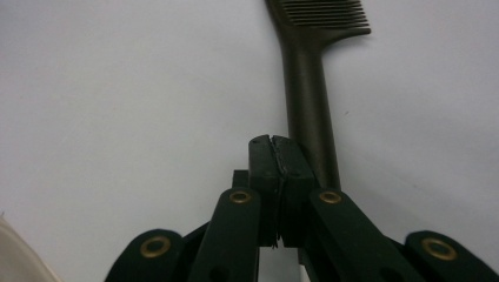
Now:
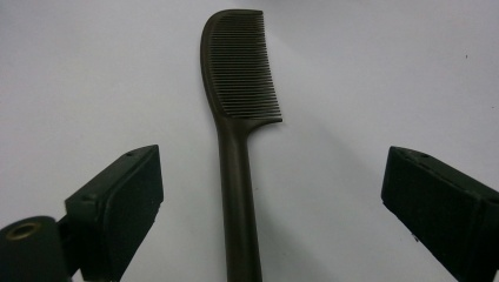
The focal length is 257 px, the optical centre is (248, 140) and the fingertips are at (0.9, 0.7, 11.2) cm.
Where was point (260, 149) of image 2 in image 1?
[340, 70]
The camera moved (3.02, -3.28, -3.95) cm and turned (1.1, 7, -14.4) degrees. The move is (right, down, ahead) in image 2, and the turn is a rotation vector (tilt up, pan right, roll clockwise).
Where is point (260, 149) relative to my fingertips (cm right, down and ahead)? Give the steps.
In image 1: (340, 70)
Lens distortion: small
Corrected for the turn = (340, 70) rotated by (-1.1, -7, 14.4) degrees = (319, 98)
Parallax in x = 319 − 260 = 59 px
Pixels from centre = 319 − 248 = 71 px
Depth = (focal length × move right − pixels from centre × move ahead) / parallax = (257 × 3.02 − 71 × (-3.95)) / 59 = (776.14 − (-280.45)) / 59 = 1056.59 / 59 = 17.9 cm
Right of the camera = (x − centre x) × depth / focal length = (260 − 248) × 17.9 / 257 = 0.8 cm
Down from the camera = (y − centre y) × depth / focal length = (149 − 140) × 17.9 / 257 = 0.6 cm
Offset = (right, down, depth) − fingertips = (0.8, 0.6, 17.9) − (0.9, 0.7, 11.2) = (-0.1, -0.1, 6.7) cm
Would closing now pinch that exact spot? no
